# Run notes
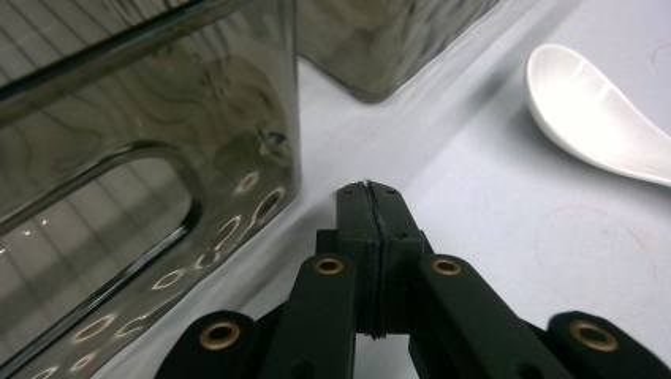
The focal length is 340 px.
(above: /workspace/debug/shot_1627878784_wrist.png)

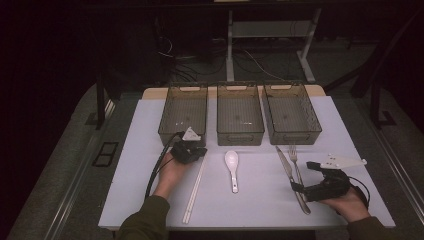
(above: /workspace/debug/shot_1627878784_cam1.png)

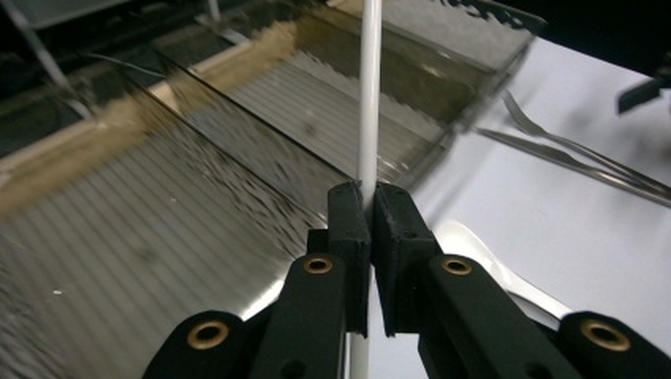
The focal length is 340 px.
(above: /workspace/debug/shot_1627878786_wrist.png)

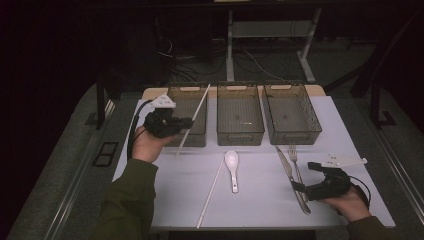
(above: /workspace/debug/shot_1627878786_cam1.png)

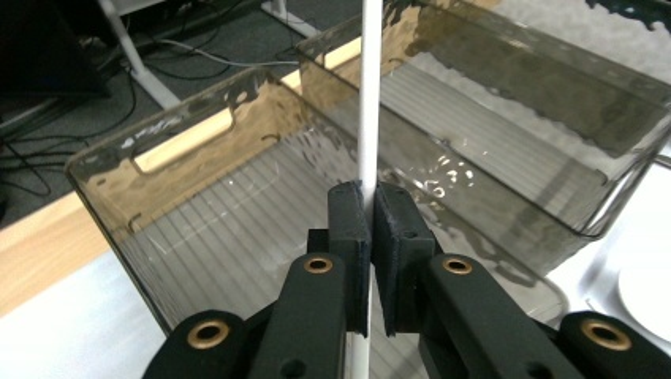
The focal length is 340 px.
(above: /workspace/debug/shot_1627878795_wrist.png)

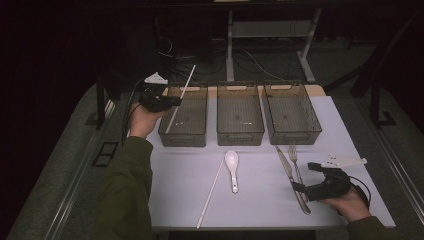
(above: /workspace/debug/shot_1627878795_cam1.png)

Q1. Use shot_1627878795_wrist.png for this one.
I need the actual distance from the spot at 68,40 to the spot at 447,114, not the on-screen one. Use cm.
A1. 124.0

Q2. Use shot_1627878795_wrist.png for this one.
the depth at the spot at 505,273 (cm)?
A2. 19.5

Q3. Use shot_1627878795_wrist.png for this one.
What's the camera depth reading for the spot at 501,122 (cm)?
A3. 35.1

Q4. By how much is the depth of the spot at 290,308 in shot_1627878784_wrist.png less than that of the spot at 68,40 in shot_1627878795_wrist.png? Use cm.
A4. 100.2

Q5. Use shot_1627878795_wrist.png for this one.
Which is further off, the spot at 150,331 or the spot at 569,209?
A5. spot at 569,209

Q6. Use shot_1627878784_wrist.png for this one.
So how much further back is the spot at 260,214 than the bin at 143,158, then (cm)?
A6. 4.9

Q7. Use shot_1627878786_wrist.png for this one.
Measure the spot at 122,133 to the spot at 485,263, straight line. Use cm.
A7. 35.1

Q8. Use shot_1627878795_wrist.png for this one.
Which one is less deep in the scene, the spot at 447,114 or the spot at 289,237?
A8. spot at 289,237

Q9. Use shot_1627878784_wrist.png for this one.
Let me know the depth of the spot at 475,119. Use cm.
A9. 13.9

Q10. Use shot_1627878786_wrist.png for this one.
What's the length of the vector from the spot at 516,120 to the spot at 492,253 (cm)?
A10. 18.1

